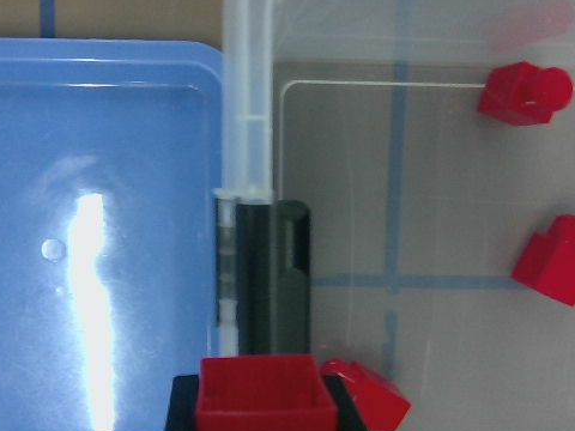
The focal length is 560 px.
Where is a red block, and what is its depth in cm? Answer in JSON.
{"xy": [265, 422], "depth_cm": 12.2}
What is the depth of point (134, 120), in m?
0.375
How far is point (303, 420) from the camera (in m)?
0.122
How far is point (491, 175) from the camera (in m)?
0.390
